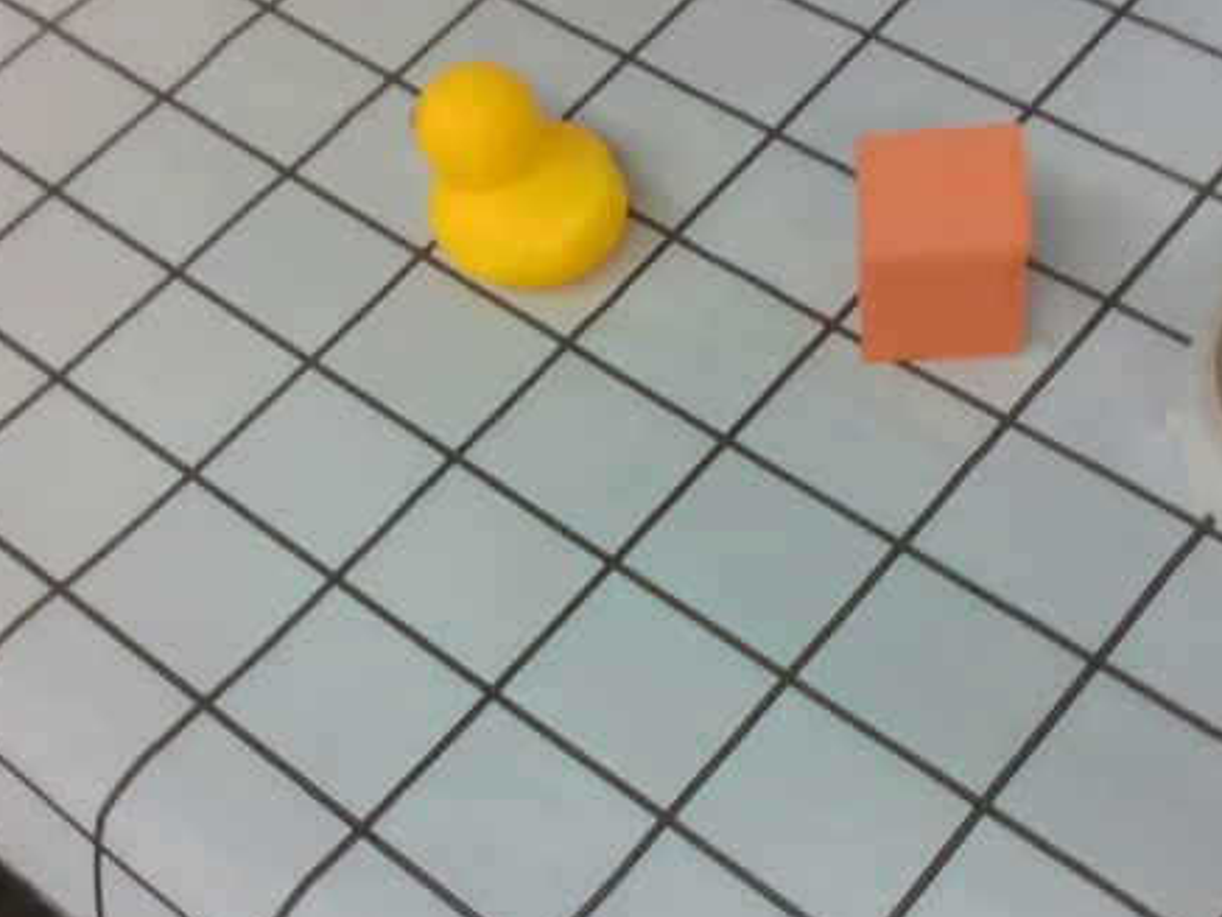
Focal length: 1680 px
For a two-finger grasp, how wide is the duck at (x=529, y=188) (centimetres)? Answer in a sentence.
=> A gripper closing on the duck at (x=529, y=188) needs an opening of about 5.4 cm.
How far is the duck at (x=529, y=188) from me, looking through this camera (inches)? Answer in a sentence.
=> Measured from the camera, the duck at (x=529, y=188) is 15.6 in away.
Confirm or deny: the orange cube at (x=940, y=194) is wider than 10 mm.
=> yep
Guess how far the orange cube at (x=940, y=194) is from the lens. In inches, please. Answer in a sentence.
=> The range from the camera to the orange cube at (x=940, y=194) is 14.2 in.
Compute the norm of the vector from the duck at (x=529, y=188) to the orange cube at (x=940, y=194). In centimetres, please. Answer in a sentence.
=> The vector from the duck at (x=529, y=188) to the orange cube at (x=940, y=194) has a length of 9.7 cm.
